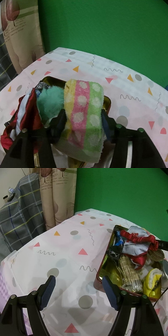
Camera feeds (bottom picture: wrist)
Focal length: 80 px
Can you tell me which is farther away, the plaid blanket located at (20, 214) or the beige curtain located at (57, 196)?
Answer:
The plaid blanket
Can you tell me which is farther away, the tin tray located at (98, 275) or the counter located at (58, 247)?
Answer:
The counter
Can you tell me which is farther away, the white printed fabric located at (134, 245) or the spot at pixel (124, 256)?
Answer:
The spot at pixel (124, 256)
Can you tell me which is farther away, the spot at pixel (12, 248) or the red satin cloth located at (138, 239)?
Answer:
The spot at pixel (12, 248)
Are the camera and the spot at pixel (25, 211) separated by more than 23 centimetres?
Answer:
Yes
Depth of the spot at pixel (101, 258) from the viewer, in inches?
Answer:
Around 8.9 inches
